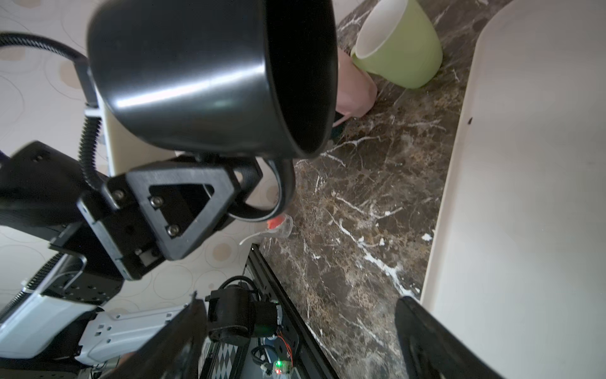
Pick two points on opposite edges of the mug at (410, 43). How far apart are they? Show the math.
Physical size ≈ 11.8 cm
Opposite edges: (363, 23), (442, 57)
Apparent size = sqrt((442 - 363)^2 + (57 - 23)^2) = 86 px
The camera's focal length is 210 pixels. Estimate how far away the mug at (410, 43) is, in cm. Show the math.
Depth = focal length * physical size / apparent size = 210 * 11.8 / 86 = 28.8 cm
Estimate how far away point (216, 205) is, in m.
0.132
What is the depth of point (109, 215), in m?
0.137
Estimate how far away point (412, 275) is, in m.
0.252
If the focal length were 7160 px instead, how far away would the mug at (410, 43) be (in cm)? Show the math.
Depth = focal length * physical size / apparent size = 7160 * 11.8 / 86 = 982.4 cm
